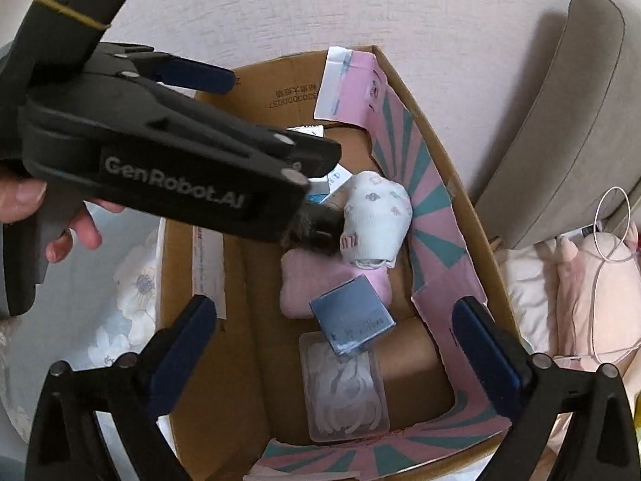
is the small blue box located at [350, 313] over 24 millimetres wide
Yes
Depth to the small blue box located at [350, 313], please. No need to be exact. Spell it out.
One hundred fifty-five millimetres
